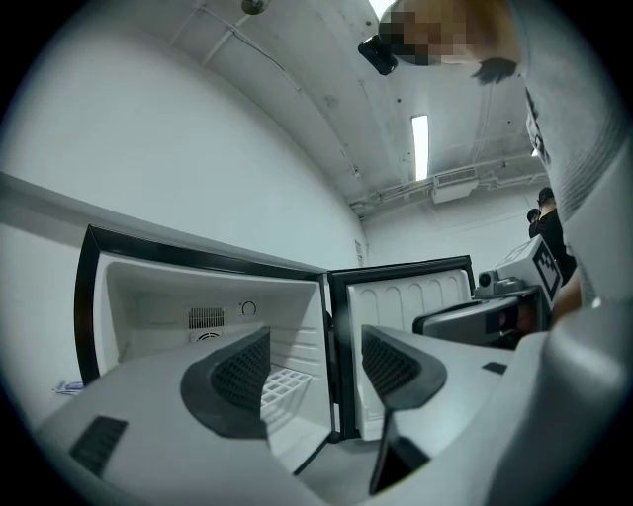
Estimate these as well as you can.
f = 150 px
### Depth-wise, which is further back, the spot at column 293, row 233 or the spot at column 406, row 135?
spot at column 406, row 135

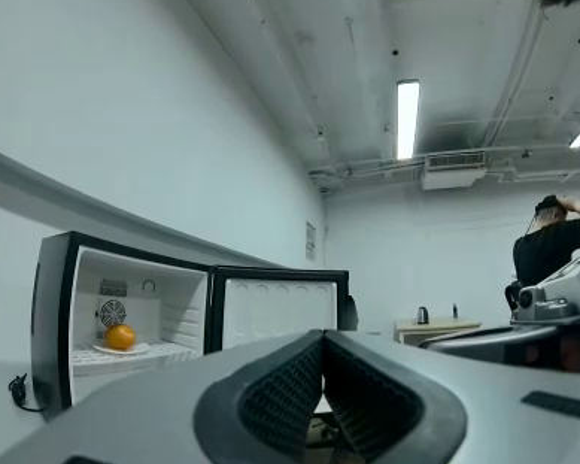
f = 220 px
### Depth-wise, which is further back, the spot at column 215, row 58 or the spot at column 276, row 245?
spot at column 276, row 245

